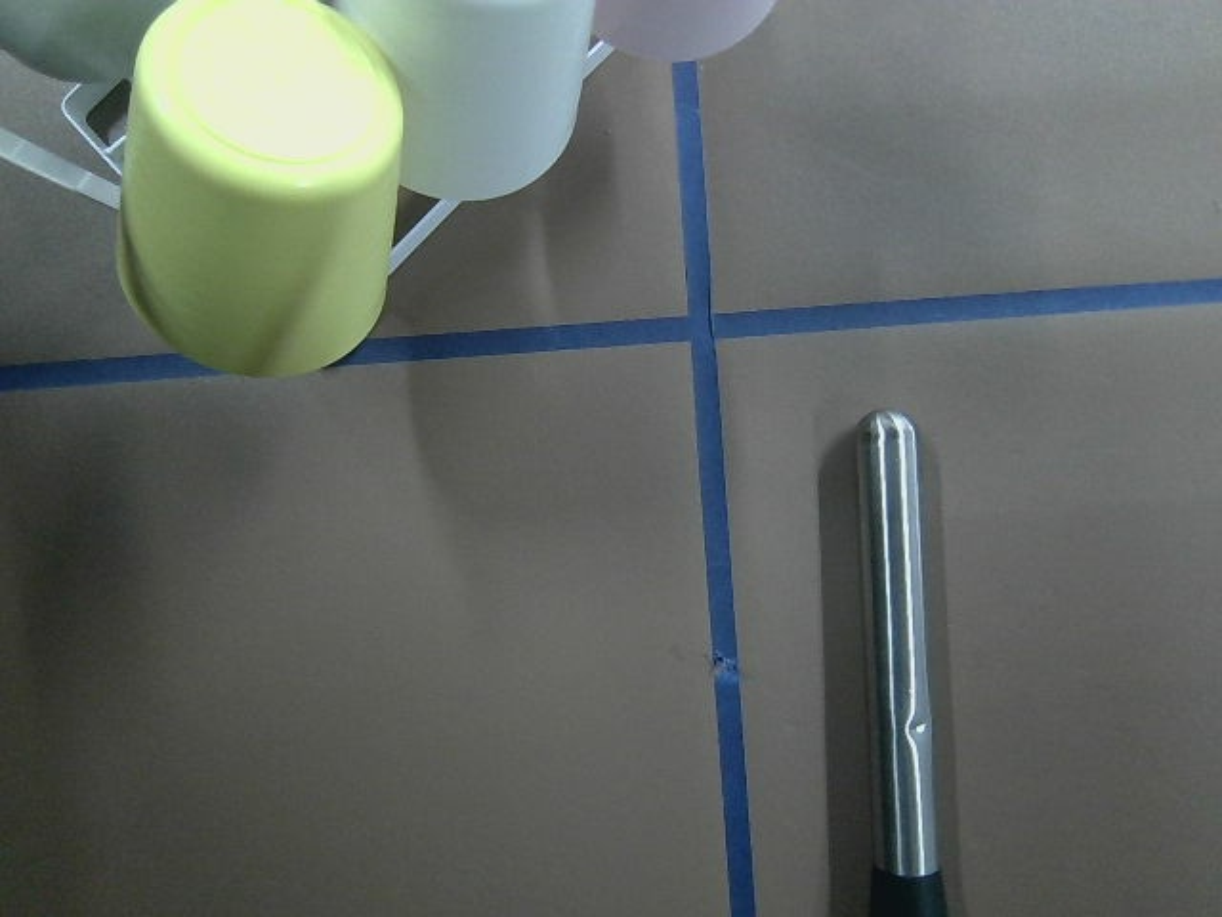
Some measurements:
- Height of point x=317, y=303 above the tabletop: 11 centimetres
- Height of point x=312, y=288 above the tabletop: 12 centimetres
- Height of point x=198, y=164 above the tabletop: 16 centimetres
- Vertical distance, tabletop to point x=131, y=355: 0 centimetres
